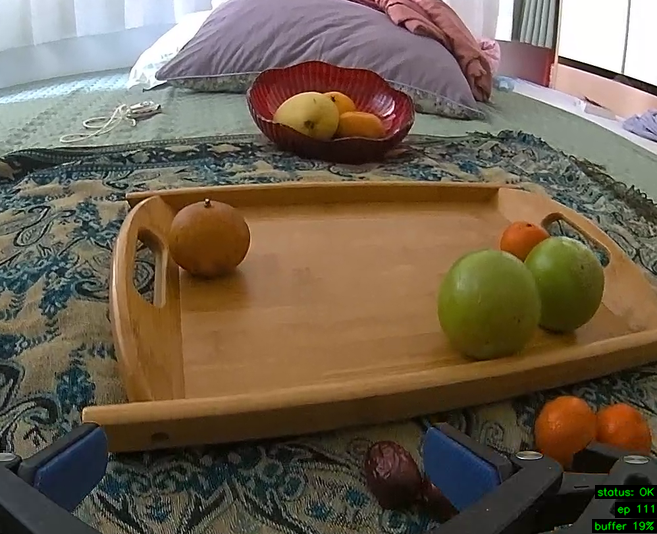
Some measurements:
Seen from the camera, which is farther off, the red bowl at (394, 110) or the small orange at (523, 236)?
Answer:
the red bowl
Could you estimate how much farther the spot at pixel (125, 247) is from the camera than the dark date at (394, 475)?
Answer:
9.3 centimetres
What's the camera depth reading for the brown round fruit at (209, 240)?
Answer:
29.2 centimetres
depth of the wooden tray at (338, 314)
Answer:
28.8 centimetres
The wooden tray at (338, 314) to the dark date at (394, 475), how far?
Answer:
12.3 centimetres
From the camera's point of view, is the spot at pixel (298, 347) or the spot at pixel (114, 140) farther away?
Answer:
the spot at pixel (114, 140)
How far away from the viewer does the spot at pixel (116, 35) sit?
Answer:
140.1 centimetres
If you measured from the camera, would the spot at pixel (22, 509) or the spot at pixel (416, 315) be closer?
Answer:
the spot at pixel (22, 509)
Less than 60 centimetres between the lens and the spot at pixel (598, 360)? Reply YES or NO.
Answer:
YES
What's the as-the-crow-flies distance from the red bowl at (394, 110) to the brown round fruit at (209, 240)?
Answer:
43.0 centimetres
